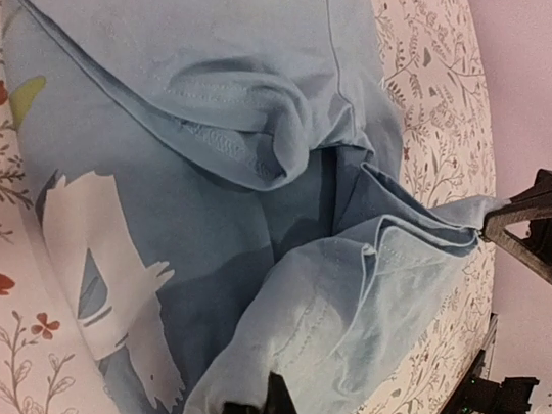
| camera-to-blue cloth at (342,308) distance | 5.7 inches. |
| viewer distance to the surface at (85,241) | 4.8 inches. |
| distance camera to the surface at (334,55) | 8.1 inches. |
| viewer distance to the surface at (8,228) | 4.2 inches. |
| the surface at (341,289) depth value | 5.7 inches. |
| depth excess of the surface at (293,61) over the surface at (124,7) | 2.3 inches. |
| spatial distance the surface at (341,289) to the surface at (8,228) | 5.5 inches. |
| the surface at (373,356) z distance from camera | 7.6 inches. |
